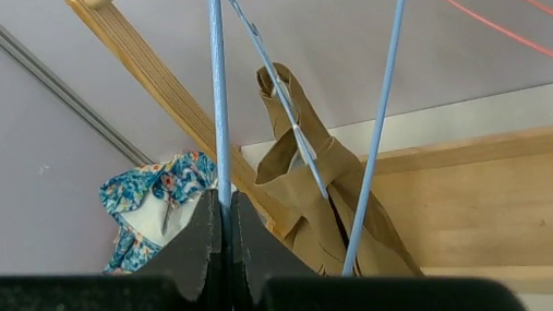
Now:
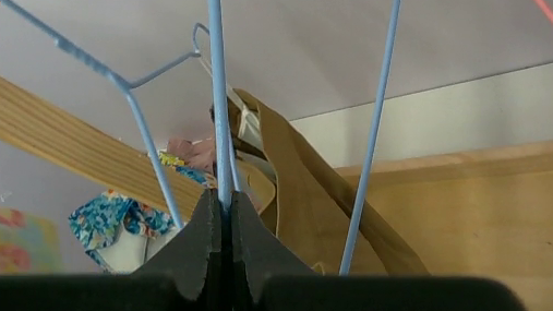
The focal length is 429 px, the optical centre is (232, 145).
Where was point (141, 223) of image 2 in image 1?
[165, 192]
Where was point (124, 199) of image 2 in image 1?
[154, 172]
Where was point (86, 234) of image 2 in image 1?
[113, 202]
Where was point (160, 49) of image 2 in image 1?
[203, 59]
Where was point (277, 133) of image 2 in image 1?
[299, 93]
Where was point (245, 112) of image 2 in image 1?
[278, 81]
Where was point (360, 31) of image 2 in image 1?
[352, 58]
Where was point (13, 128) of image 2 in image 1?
[134, 58]
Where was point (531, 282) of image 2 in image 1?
[462, 233]
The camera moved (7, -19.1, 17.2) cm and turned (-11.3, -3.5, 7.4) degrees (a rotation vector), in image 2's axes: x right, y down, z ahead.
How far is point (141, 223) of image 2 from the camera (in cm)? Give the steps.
Same point in image 1: (165, 192)
Lens distortion: small
Corrected for the turn = (165, 192) rotated by (11.3, 3.5, -7.4) degrees = (193, 114)
Shift in y = 114 - 223 = -109 px
Pixels from centre = 114 - 145 = -31 px
Depth = (focal length * move down - pixels from centre * move ahead) / shift = (429 * (-19.1) - (-31) * 17.2) / (-109) = (-8193.9 - (-533.2)) / (-109) = -7660.7 / (-109) = 70.3 cm
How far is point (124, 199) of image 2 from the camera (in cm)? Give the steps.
Same point in image 1: (154, 172)
Lens distortion: small
Corrected for the turn = (154, 172) rotated by (11.3, 3.5, -7.4) degrees = (179, 96)
Shift in y = 96 - 199 = -103 px
Pixels from centre = 96 - 145 = -49 px
Depth = (focal length * move down - pixels from centre * move ahead) / shift = (429 * (-19.1) - (-49) * 17.2) / (-103) = (-8193.9 - (-842.8)) / (-103) = -7351.1 / (-103) = 71.4 cm
